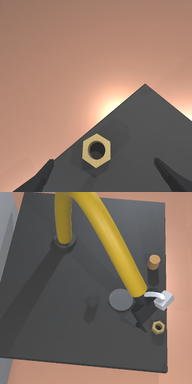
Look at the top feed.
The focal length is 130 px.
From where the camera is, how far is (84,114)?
0.87m

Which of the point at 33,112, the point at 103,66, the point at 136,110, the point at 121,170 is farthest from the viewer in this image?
the point at 103,66

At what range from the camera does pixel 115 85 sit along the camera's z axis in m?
0.94

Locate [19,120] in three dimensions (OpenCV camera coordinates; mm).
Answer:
(-518, 164, 888)

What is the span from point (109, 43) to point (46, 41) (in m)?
0.58

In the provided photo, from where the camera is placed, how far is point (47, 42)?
120.4 centimetres

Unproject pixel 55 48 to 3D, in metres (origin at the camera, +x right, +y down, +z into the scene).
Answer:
(-0.355, -0.419, 1.158)

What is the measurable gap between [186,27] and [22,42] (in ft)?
4.89

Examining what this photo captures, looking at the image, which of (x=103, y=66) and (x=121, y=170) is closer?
(x=121, y=170)

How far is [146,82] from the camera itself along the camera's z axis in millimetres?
929

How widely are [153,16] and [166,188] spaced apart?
4.749 ft

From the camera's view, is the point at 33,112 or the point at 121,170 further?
the point at 33,112

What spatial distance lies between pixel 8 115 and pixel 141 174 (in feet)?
3.25

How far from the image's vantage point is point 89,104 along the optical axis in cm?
89.6

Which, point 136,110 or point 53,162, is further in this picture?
point 136,110

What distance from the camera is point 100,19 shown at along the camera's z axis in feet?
4.22

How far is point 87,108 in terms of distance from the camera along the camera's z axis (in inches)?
34.76

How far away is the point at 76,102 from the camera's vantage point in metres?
0.91

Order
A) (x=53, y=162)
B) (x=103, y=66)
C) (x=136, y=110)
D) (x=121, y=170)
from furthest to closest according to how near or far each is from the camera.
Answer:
(x=103, y=66) → (x=136, y=110) → (x=121, y=170) → (x=53, y=162)

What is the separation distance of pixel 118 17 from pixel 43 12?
2.704 ft

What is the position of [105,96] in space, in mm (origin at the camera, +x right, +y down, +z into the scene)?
(69, 0, 911)

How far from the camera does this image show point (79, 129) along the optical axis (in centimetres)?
82.6

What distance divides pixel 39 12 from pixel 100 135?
1.68m
